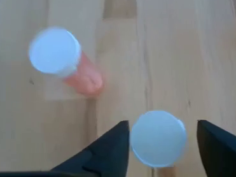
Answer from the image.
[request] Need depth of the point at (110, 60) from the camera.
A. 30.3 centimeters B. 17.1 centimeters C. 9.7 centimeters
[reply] B
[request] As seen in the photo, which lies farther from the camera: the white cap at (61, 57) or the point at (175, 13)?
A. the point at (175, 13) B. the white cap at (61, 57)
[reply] A
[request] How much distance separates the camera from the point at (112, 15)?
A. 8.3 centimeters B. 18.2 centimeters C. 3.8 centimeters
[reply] B
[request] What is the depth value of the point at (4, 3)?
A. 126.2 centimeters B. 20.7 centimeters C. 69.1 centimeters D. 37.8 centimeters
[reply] B
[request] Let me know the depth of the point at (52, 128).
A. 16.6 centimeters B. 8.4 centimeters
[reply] A
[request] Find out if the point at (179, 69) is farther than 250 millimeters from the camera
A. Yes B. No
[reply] B
